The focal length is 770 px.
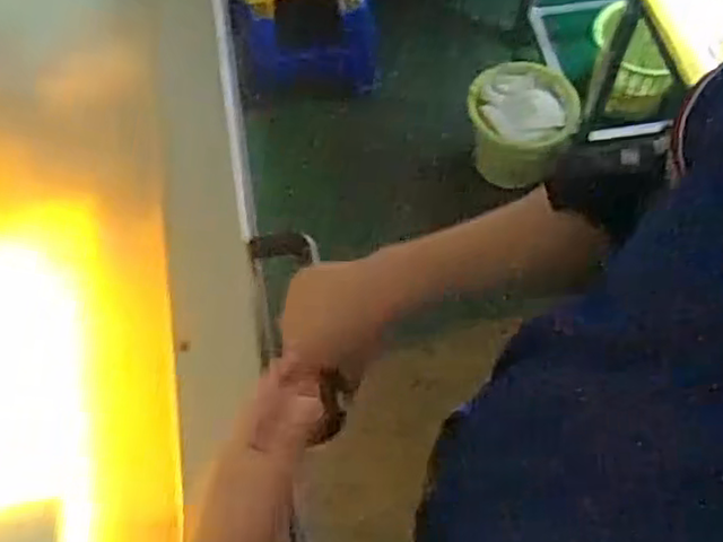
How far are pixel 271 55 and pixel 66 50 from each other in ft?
2.650

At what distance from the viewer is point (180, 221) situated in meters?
0.964

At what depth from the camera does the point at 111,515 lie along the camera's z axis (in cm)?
78.3

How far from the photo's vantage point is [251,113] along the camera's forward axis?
214.3 cm

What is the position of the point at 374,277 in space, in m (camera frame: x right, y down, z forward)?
(0.010, 0.005, 0.560)

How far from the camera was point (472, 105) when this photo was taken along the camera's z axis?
1850 mm

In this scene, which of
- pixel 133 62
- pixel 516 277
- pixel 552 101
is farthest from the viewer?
pixel 552 101

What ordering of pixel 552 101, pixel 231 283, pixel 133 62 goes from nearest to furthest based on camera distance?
pixel 231 283, pixel 133 62, pixel 552 101

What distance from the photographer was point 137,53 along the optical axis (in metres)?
1.292

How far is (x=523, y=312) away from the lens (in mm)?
553

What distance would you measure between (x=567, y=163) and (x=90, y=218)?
1123 millimetres

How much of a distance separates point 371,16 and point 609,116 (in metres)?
0.678

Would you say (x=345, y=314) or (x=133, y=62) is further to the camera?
(x=133, y=62)

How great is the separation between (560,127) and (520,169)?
0.155m

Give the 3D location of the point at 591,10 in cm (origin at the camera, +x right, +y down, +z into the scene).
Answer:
(64.8, -73.4, 213.6)

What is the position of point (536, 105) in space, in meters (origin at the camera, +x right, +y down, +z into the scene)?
(0.419, -0.397, 1.823)

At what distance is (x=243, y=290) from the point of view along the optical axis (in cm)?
100.1

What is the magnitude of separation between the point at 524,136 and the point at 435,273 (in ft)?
4.437

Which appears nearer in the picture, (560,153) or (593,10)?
(560,153)

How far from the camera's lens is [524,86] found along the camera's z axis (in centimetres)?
183.7

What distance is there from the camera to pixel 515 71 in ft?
6.074

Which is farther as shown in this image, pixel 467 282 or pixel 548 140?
pixel 548 140

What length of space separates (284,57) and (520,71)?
24.58 inches
